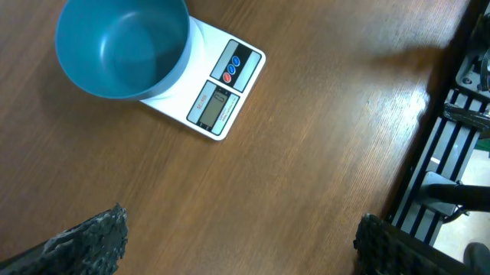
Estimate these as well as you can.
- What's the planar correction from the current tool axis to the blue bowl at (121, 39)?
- The horizontal and vertical correction to target the blue bowl at (121, 39) is 18.3 cm left and 4.3 cm up.
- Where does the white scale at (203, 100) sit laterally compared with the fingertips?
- To line the gripper up with the white scale at (203, 100), it needs to move 6.2 cm left.
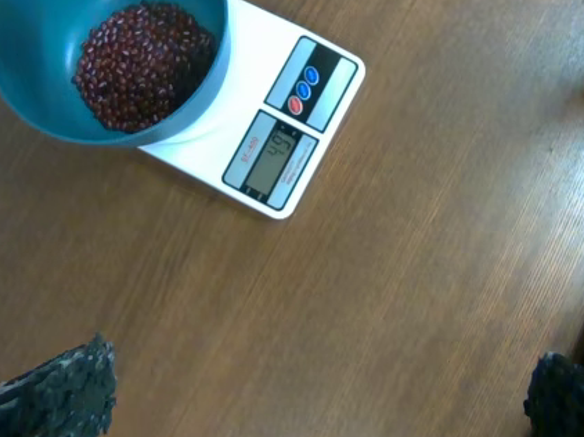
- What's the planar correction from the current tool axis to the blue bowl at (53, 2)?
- The horizontal and vertical correction to target the blue bowl at (53, 2) is 20.9 cm left and 6.9 cm up.
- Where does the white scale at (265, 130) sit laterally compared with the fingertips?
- To line the gripper up with the white scale at (265, 130), it needs to move 5.2 cm left.
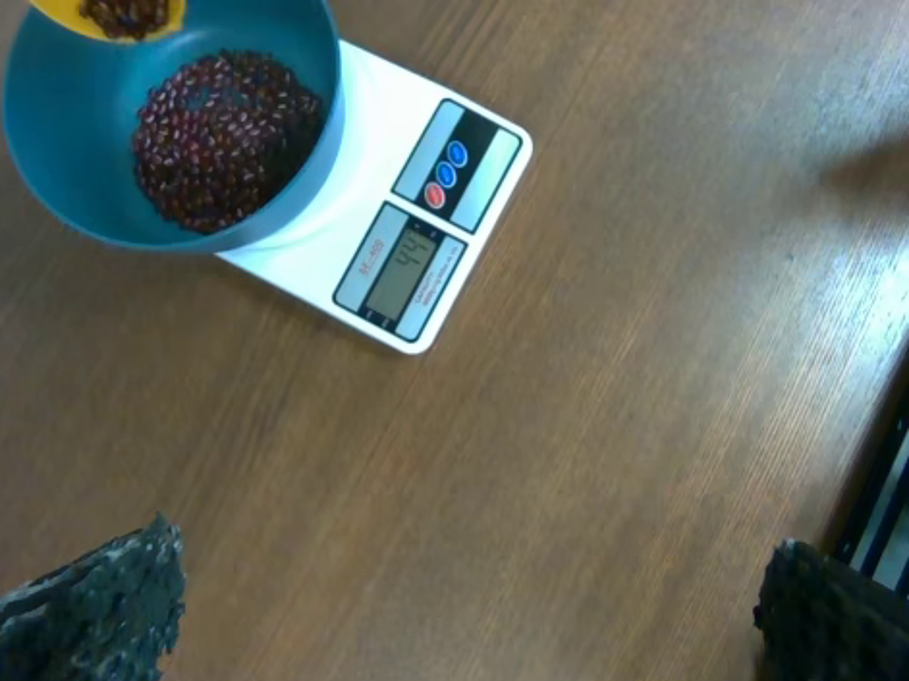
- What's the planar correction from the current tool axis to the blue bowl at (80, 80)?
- The horizontal and vertical correction to target the blue bowl at (80, 80) is 21.7 cm left and 5.5 cm up.
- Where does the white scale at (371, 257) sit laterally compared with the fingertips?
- To line the gripper up with the white scale at (371, 257), it needs to move 6.5 cm left.
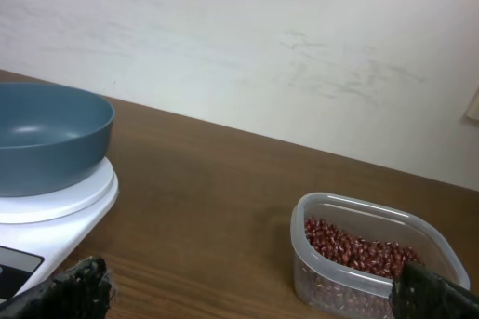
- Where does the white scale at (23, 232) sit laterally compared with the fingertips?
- To line the gripper up with the white scale at (23, 232), it needs to move 20.9 cm left.
